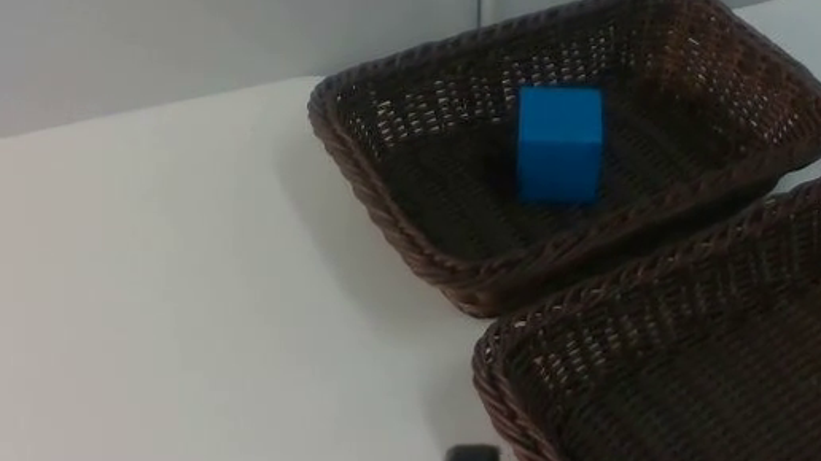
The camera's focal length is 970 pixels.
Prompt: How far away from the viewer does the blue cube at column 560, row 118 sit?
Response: 56.9 cm

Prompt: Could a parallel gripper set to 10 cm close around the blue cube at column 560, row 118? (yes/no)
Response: Yes

